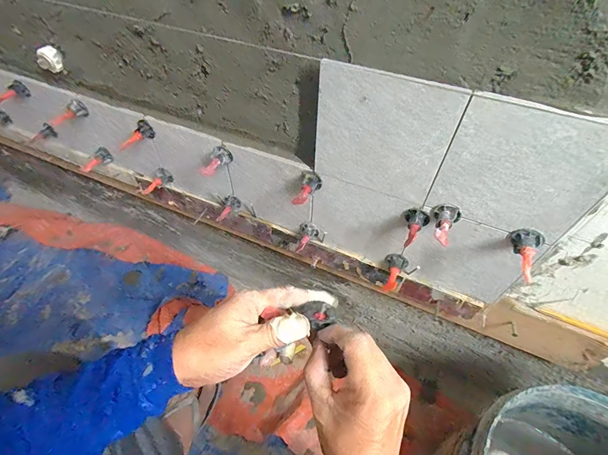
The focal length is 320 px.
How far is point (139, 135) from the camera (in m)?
0.518
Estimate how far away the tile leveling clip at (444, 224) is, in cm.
38.5
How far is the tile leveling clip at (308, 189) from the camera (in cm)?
44.2
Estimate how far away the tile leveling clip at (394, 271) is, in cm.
49.0
